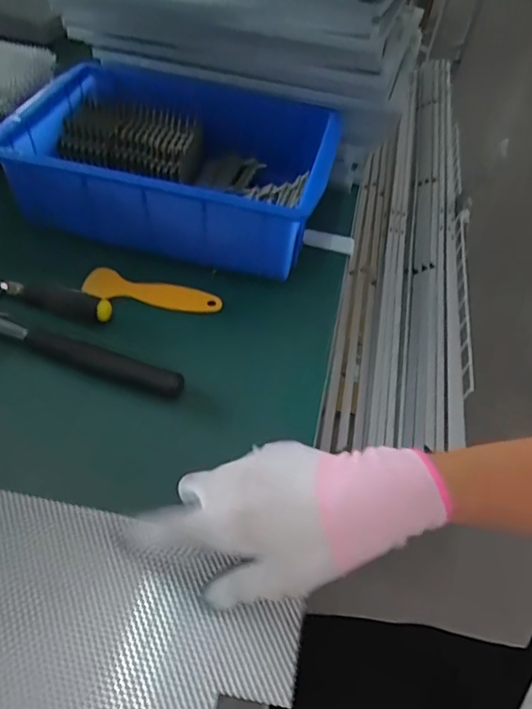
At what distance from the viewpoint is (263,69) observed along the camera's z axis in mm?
559

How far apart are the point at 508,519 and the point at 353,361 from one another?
38.0cm

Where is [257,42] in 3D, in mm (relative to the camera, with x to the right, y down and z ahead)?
(-8, -305, 532)

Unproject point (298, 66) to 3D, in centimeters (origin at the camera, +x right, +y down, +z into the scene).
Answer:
(3.2, -28.6, 53.9)

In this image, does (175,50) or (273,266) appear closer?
(273,266)

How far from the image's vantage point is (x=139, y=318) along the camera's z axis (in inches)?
18.46

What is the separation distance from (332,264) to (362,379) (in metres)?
0.197

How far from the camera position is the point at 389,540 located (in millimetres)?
282

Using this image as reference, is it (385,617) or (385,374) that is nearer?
(385,617)

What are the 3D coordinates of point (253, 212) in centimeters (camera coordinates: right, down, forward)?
(-1.0, -11.8, 44.8)

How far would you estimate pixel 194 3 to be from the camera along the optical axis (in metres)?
0.522

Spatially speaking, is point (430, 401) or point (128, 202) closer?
point (128, 202)

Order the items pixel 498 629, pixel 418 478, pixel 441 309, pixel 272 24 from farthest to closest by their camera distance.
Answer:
1. pixel 441 309
2. pixel 272 24
3. pixel 498 629
4. pixel 418 478

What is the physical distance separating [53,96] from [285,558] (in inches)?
20.40

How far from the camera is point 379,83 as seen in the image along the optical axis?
1.731 ft

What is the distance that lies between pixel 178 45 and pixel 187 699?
0.586 metres

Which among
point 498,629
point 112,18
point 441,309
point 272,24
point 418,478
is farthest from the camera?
point 441,309

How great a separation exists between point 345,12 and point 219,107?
0.193 metres

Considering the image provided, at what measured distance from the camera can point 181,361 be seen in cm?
43.6

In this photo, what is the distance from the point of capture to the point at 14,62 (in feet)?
1.959

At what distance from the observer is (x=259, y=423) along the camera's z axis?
450 millimetres

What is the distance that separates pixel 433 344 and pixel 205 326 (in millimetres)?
389

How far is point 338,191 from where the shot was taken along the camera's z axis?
622mm
